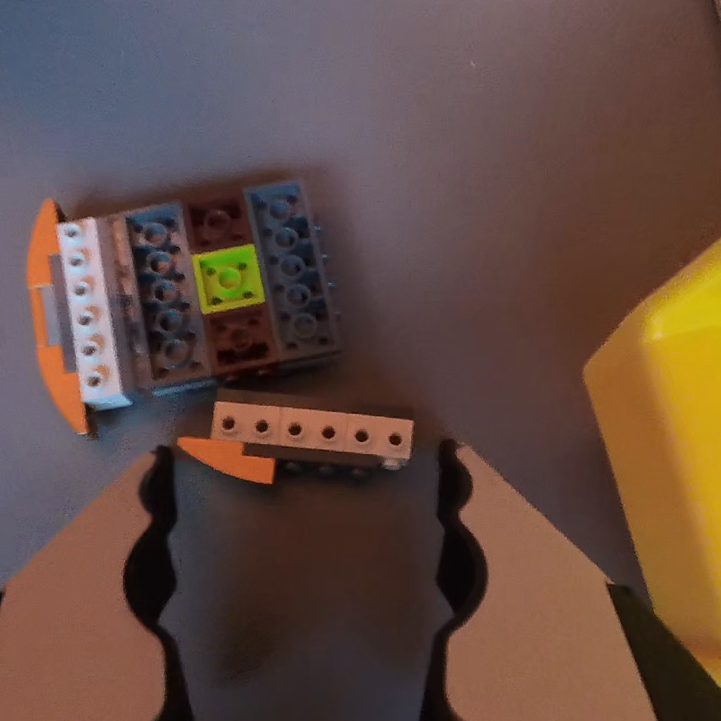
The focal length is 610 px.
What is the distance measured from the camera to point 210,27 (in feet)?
0.665

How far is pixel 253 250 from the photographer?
0.164m

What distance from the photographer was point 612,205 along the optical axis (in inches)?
7.37

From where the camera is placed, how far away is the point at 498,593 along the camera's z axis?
0.086m

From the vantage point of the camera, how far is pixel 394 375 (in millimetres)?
164

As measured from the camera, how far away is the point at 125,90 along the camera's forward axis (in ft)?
0.633

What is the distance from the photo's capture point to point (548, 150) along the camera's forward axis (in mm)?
193

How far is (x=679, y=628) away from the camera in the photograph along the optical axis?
0.110 m

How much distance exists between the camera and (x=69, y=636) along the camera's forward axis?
0.241 ft
